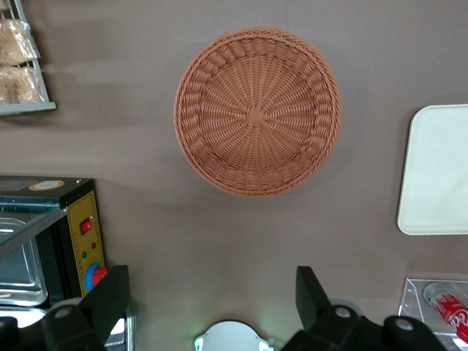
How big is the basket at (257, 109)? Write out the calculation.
Real size ≈ 28.9 cm
Edges: (257, 27), (257, 196)
Size in pixels = 196 - 27 = 169 px
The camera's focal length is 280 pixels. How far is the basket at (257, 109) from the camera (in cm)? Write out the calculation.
Distance = focal length · real size / size in pixels = 280 · 28.9 / 169 = 47.9 cm
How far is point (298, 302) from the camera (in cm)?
14.1
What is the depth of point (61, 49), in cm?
53.4
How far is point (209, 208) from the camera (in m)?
0.614
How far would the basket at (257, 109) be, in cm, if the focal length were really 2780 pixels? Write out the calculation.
Distance = focal length · real size / size in pixels = 2780 · 28.9 / 169 = 475.4 cm
